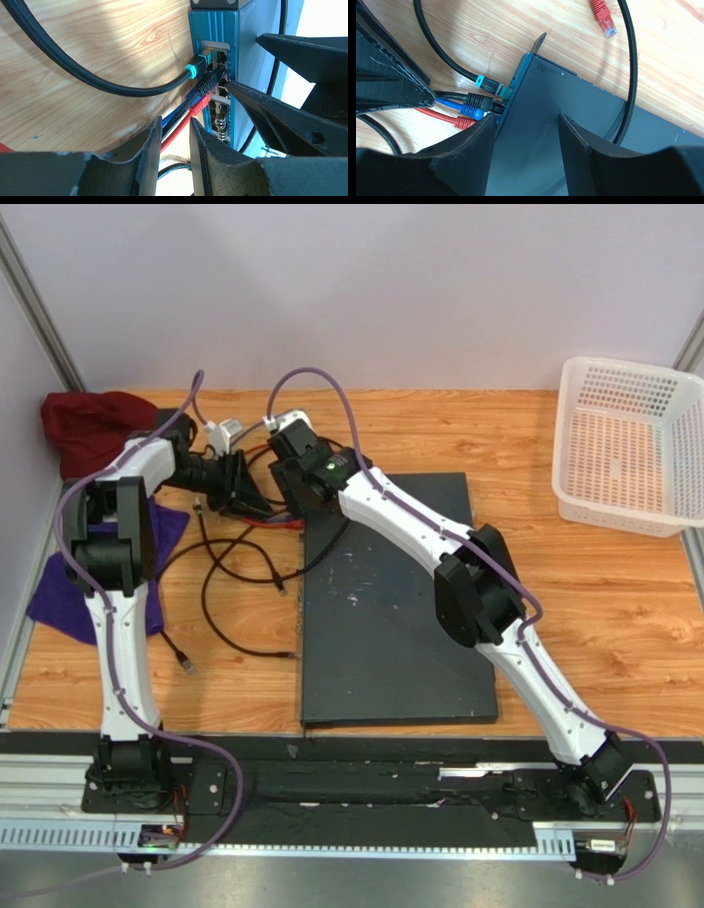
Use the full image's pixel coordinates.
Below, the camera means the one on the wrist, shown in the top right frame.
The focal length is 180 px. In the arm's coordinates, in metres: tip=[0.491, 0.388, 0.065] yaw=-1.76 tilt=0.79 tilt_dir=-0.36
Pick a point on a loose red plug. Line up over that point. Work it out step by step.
Loose red plug: at (603, 14)
Spot straight below the gripper: (527, 117)
Offset right in the image: about 0.084 m
Offset up in the image: about 0.099 m
Image right, in the arm's axes = (cos(yaw), sin(yaw)) = (cos(-1.76), sin(-1.76)) = (-0.188, -0.982)
Image up, in the arm's axes = (-sin(yaw), cos(yaw)) = (0.982, -0.188)
Move = offset right * image right + offset up * image up = 0.084 * (-0.188, -0.982) + 0.099 * (0.982, -0.188) = (0.081, -0.101) m
Goal = tip + move = (0.491, 0.388) + (0.081, -0.101) = (0.572, 0.287) m
Length of the move = sqrt(0.081^2 + (-0.101)^2) = 0.129 m
Lined up already (within 0.02 m)? 0.129 >= 0.02, so no
